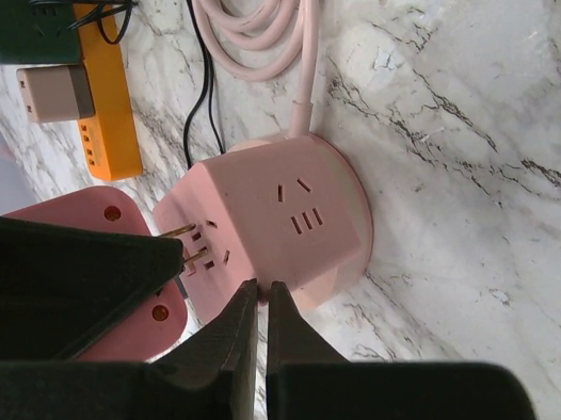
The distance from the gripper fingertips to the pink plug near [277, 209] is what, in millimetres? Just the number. 32
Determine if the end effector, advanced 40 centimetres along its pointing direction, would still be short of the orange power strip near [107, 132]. nope
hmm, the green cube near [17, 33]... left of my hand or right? left
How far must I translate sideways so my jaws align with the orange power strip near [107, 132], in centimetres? 14.5 left
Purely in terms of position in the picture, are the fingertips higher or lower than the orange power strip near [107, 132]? lower
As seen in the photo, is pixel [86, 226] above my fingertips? yep
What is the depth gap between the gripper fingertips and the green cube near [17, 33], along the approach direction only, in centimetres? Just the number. 21.3
